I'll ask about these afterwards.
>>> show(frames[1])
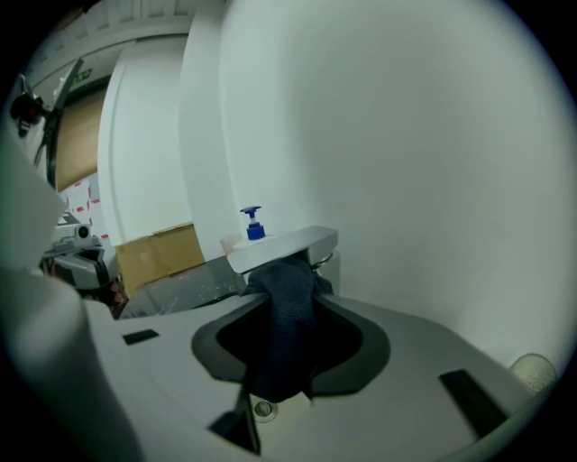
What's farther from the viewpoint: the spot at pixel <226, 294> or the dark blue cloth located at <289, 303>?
The spot at pixel <226, 294>.
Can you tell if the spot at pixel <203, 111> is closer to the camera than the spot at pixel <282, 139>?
No.
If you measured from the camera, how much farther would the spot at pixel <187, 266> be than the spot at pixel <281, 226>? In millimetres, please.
About 430 millimetres.
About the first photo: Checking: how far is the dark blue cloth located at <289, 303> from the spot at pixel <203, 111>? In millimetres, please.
About 798 millimetres.
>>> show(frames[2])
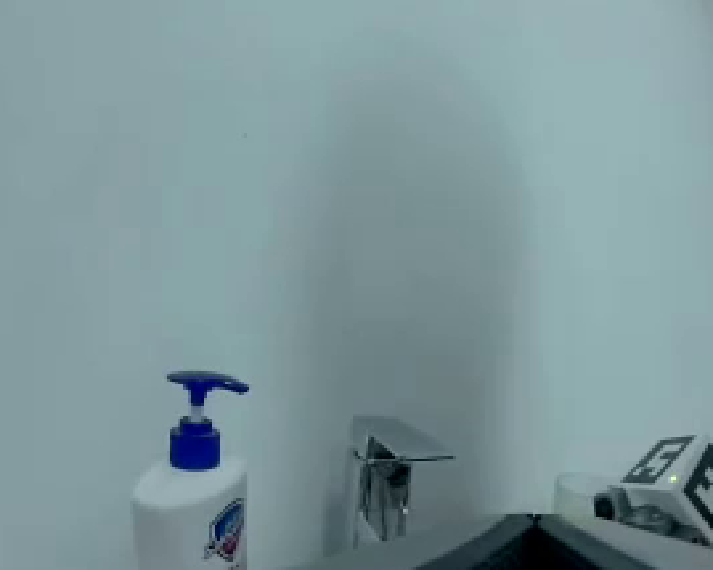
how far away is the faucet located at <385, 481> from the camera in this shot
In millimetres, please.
About 282 millimetres.
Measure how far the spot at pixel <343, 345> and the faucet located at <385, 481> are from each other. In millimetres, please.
About 127 millimetres.
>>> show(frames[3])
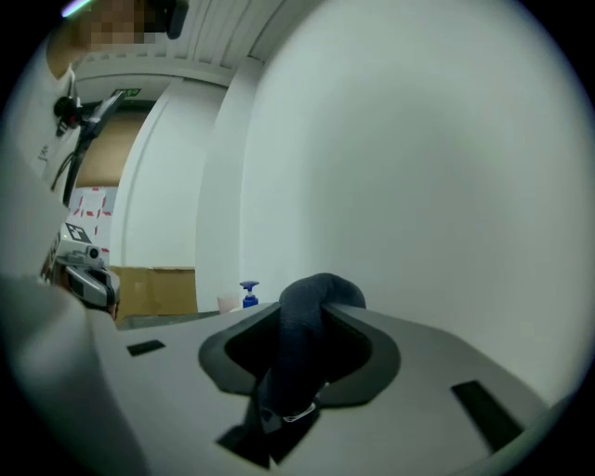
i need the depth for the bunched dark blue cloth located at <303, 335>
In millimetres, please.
About 90 millimetres.
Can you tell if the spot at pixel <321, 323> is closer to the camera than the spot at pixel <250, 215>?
Yes.
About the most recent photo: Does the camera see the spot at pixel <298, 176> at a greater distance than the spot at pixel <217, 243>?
No.
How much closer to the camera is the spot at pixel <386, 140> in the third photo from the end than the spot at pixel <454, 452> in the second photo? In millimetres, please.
292 millimetres.
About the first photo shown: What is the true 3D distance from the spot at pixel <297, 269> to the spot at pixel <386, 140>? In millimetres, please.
About 150 millimetres.
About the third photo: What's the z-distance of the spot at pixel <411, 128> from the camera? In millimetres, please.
About 106 millimetres.
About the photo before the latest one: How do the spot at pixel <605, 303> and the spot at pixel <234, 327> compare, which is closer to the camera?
The spot at pixel <234, 327>.
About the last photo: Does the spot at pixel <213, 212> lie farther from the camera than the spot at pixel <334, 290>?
Yes.
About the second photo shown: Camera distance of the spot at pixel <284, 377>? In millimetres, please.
About 352 millimetres.
